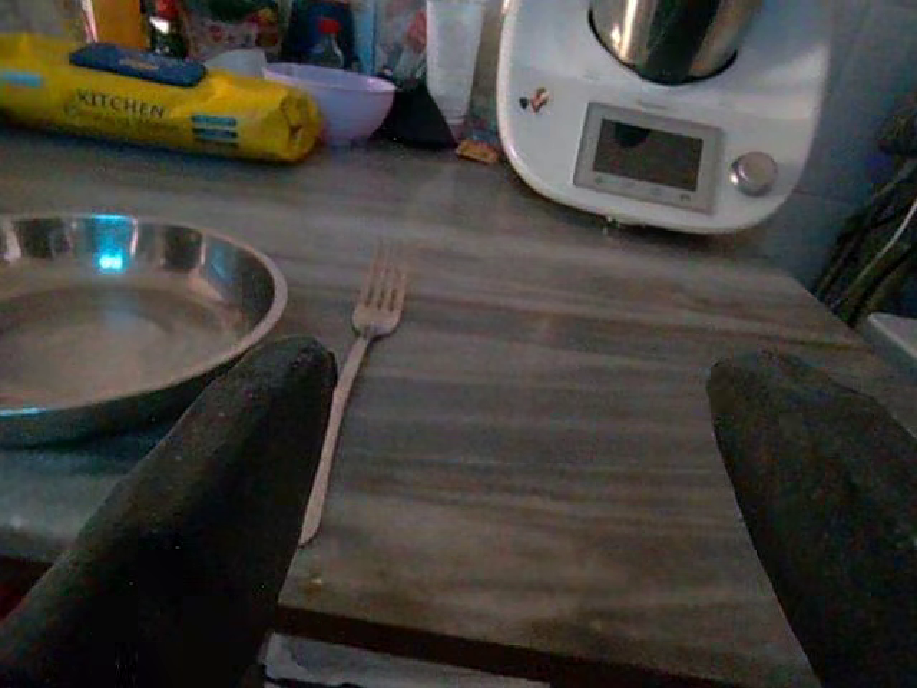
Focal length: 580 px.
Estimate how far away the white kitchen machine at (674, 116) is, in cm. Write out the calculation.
Physical span ≈ 28.3 cm
Opposite edges: (499, 116), (818, 116)
Span in pixels = 818 - 499 = 319 px
Distance = focal length * physical span / span in pixels = 580 * 28.3 / 319 = 51.5 cm
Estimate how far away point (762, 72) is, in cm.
52.8
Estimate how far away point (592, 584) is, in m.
0.182
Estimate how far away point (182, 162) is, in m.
0.474
